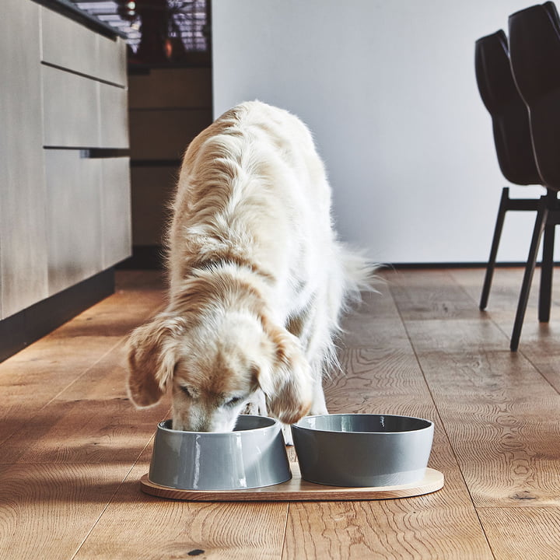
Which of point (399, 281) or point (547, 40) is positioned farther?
point (399, 281)

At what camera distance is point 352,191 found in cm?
499

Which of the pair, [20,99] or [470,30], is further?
[470,30]

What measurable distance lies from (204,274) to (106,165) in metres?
2.41

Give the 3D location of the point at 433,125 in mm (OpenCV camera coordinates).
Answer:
(897, -902, 4914)

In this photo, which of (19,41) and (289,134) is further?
(19,41)

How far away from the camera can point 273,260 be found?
5.16ft

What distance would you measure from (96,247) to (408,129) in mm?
2169

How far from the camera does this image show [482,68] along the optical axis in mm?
3324

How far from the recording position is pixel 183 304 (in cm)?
145

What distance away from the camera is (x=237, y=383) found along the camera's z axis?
53.1 inches

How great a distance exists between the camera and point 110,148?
392 centimetres

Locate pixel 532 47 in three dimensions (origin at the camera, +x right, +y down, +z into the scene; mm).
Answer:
(753, -693, 2510)

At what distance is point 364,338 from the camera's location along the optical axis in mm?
3004

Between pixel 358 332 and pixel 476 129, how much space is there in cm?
225

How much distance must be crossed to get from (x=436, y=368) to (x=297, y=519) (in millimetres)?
1234

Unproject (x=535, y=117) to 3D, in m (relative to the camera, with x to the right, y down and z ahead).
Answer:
(0.78, -0.49, 2.55)

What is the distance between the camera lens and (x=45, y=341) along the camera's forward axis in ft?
9.68

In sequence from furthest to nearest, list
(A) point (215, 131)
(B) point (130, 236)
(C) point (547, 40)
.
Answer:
1. (B) point (130, 236)
2. (C) point (547, 40)
3. (A) point (215, 131)

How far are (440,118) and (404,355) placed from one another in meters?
2.55

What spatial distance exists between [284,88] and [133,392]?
12.0ft

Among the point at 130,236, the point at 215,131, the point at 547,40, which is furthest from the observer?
the point at 130,236

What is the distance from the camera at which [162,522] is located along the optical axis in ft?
4.51
